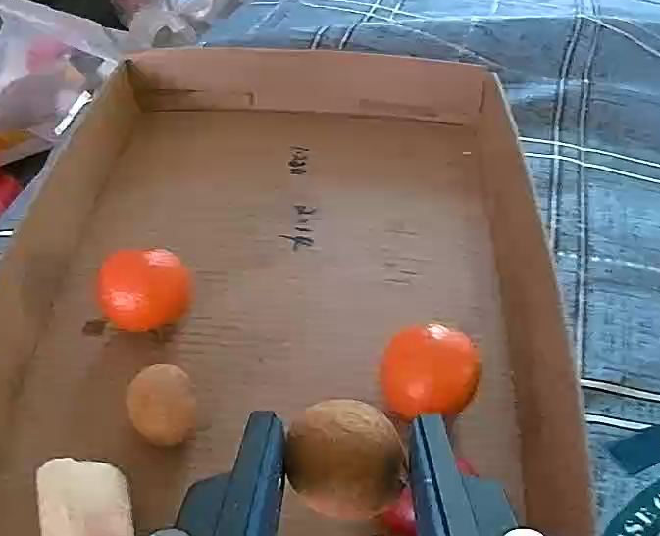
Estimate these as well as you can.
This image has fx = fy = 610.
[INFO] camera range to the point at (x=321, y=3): 42.3 centimeters
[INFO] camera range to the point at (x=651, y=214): 27.8 centimeters
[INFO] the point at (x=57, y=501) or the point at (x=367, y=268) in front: the point at (x=57, y=501)
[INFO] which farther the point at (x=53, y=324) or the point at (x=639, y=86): the point at (x=639, y=86)
